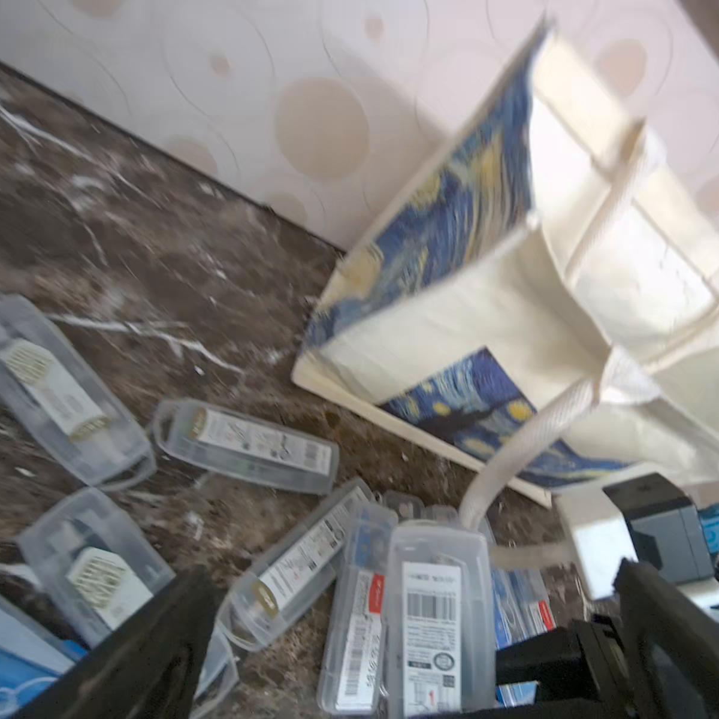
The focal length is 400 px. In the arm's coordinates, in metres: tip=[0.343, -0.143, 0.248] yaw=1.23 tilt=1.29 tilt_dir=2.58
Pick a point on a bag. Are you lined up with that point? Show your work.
Bag: at (544, 273)
Going straight down, the gripper lands at: (176, 685)
Offset right in the image ≈ 0.061 m
Offset up in the image ≈ 0.137 m
Image right, in the arm's axes = (cos(yaw), sin(yaw)) = (cos(1.23), sin(1.23)) = (0.334, 0.942)
Image up, in the arm's axes = (-sin(yaw), cos(yaw)) = (-0.942, 0.334)
Move = offset right · image right + offset up · image up = 0.061 · (0.334, 0.942) + 0.137 · (-0.942, 0.334) = (-0.109, 0.103) m
New position = tip + move = (0.343, -0.143) + (-0.109, 0.103) = (0.234, -0.040) m
Distance to move = √((-0.109)² + 0.103²) = 0.150 m
Lined up (within 0.02 m)? 0.150 ≥ 0.02, so no
